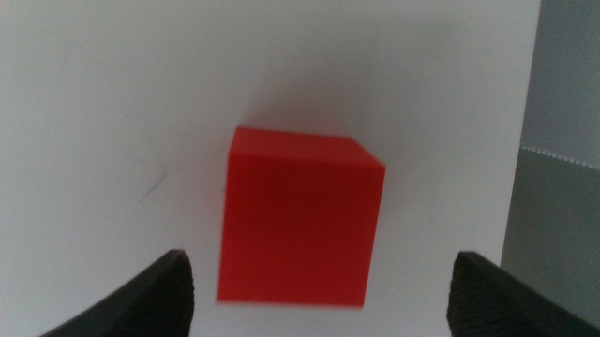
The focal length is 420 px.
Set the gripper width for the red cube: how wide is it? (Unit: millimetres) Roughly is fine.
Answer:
I'd say 48 mm.
